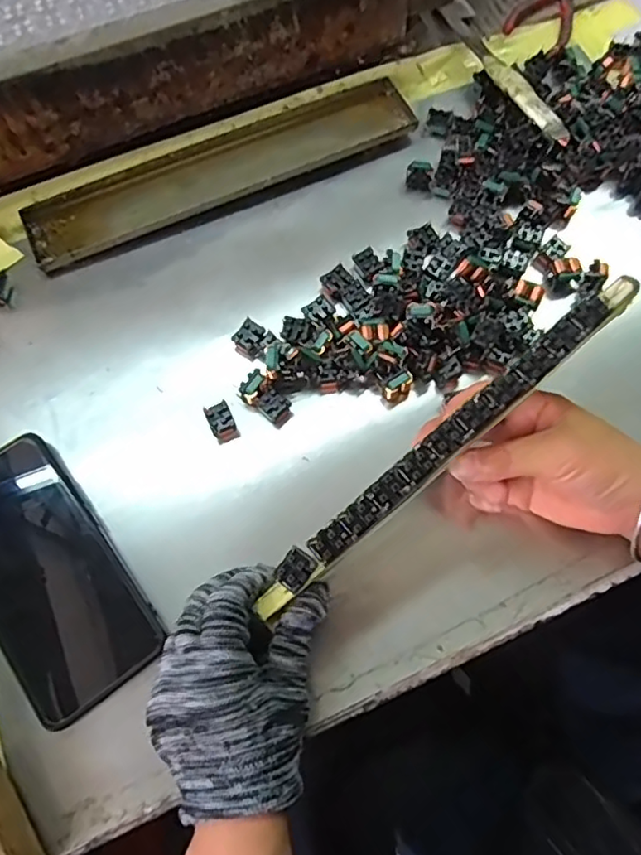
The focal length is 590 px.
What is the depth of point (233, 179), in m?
0.44
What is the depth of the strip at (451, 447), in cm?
30.6
